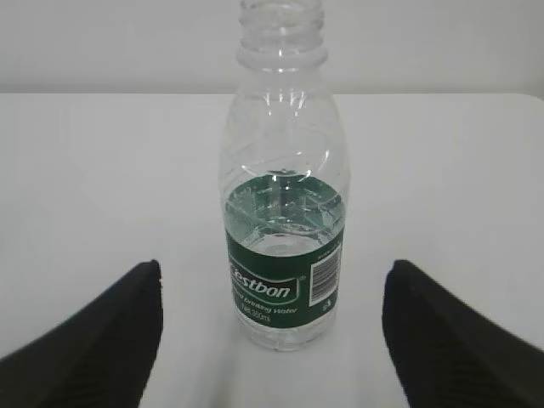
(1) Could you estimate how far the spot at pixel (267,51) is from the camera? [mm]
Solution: 147mm
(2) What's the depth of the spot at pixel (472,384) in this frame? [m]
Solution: 0.074m
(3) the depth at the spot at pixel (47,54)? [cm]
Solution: 49.6cm
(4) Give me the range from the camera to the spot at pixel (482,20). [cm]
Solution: 43.9cm
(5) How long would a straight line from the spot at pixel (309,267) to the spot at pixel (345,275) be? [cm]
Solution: 9.4cm
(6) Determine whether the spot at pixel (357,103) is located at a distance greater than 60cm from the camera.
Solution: no
